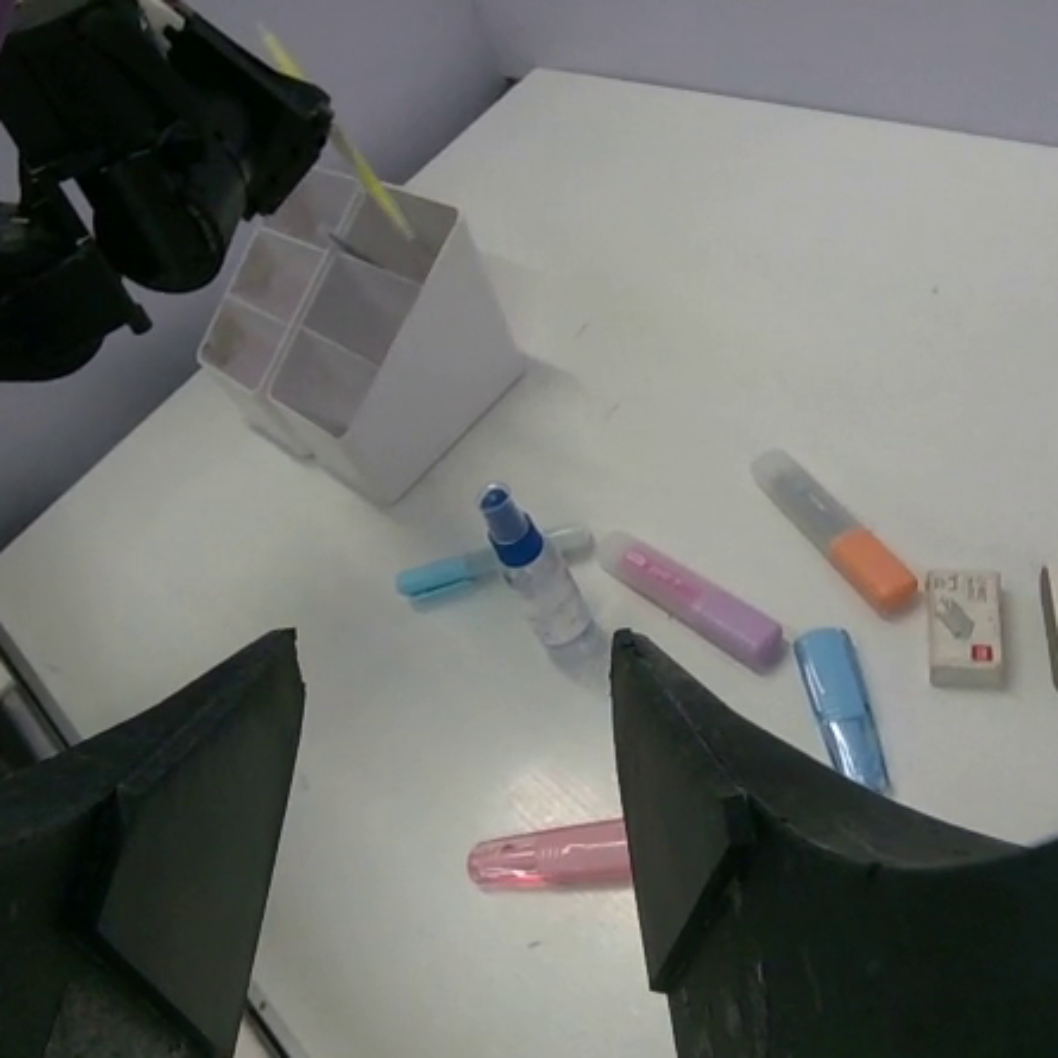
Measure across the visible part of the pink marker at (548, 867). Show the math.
True size ≈ 2.7 cm
Endpoints: (546, 830), (550, 889)
Size in the image = √((550 − 546)² + (889 − 830)²) = 59 px
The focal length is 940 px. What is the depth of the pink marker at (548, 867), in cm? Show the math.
Depth = focal length × true size / size in the image = 940 × 2.7 / 59 = 43.0 cm
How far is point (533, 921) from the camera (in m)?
0.433
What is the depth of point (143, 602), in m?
0.657
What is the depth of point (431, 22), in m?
0.876
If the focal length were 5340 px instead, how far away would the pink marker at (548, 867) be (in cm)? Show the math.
Depth = focal length × true size / size in the image = 5340 × 2.7 / 59 = 244.4 cm
